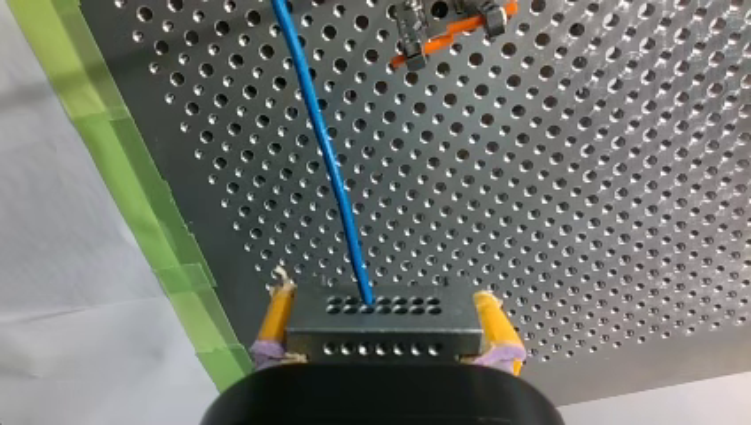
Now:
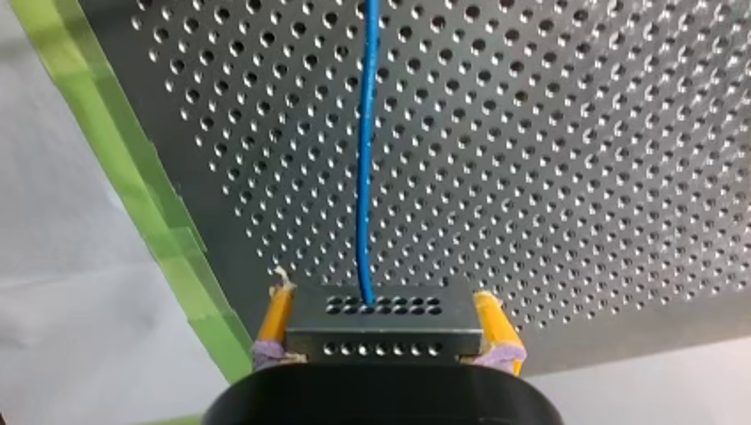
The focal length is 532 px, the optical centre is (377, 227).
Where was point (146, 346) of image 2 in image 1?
[152, 378]
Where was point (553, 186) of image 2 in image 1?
[554, 224]
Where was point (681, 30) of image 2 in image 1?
[676, 76]
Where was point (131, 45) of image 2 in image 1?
[148, 88]
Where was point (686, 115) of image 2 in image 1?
[683, 157]
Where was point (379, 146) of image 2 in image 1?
[386, 184]
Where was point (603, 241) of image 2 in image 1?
[604, 277]
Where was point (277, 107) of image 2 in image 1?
[287, 147]
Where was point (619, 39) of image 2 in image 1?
[617, 85]
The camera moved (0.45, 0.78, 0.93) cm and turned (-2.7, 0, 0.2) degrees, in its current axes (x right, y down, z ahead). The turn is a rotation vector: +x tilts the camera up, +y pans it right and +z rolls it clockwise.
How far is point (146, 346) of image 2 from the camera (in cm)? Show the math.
In image 1: (152, 378)
Lens distortion: small
Corrected for the turn = (152, 378) rotated by (2.7, 0, -0.2) degrees = (155, 352)
Shift in x = 155 - 146 = 9 px, too small to triangulate
Depth ≈ 48.2 cm
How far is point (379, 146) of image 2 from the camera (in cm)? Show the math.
In image 1: (386, 184)
Lens distortion: small
Corrected for the turn = (386, 184) rotated by (2.7, 0, -0.2) degrees = (386, 159)
Shift in y = 159 - 146 = 13 px
Pixels from centre = 159 - 227 = -68 px
Depth = (focal length · move down - pixels from centre · move ahead) / shift = (532 · 0.78 - (-68) · 0.93) / 13 = (414.96 - (-63.24)) / 13 = 478.2 / 13 = 36.8 cm
